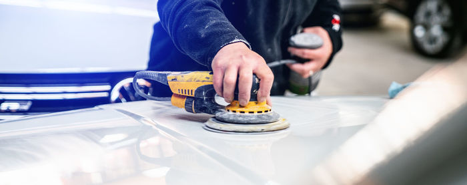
Input: So how far away from us is the round sanding disc at <247, 127> in this picture? Reply in plain English.
Output: The round sanding disc at <247, 127> sits 1042 mm from the camera.
Input: Tell me the distance between the yellow orbital sander at <205, 101> and the round sanding disc at <247, 127>. Reply in plain English.
Output: The 3D distance between the yellow orbital sander at <205, 101> and the round sanding disc at <247, 127> comes to 110 mm.
Input: how about the yellow orbital sander, is it farther than 1900 mm from the camera
Output: no
Input: What's the camera's distance to the point at <14, 7>? Reply in plain English.
Output: The camera is separated from the point at <14, 7> by 1022 mm.
Input: Please report the distance between the lens and the point at <26, 25>. Reply in plain English.
Output: The scene depth at the point at <26, 25> is 1021 mm.
Input: How far into the scene is the point at <89, 3>, counting from the camera? Reply in plain English.
Output: Relative to the camera, the point at <89, 3> sits at a depth of 1042 mm.
